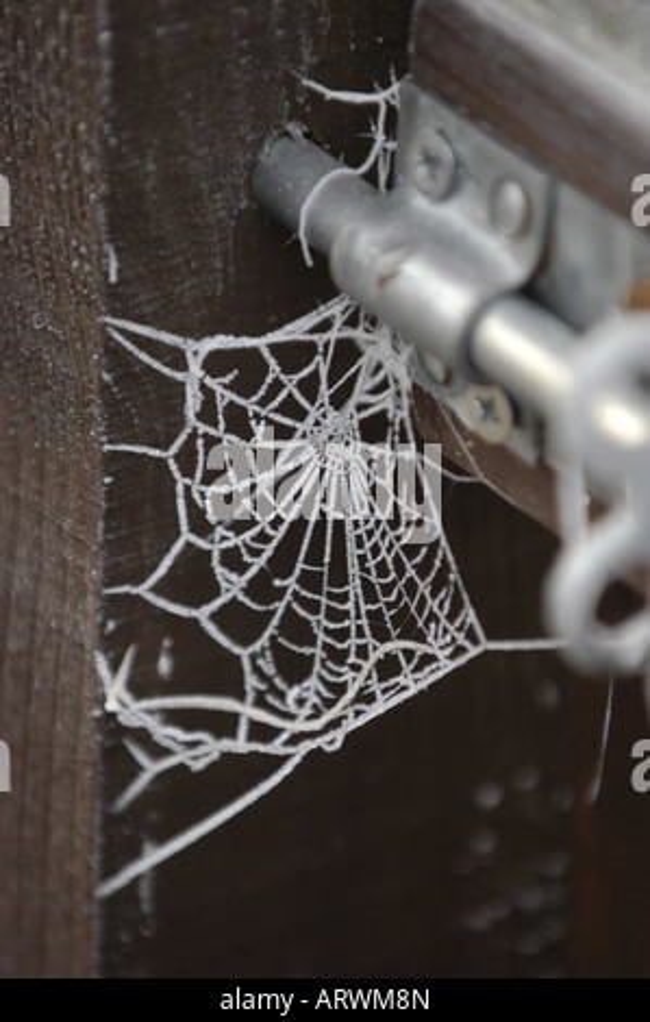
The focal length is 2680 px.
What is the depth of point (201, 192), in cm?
32.4
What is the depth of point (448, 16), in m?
0.320
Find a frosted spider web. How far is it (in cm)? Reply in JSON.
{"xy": [288, 568], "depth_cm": 35.3}
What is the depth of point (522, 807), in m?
0.396
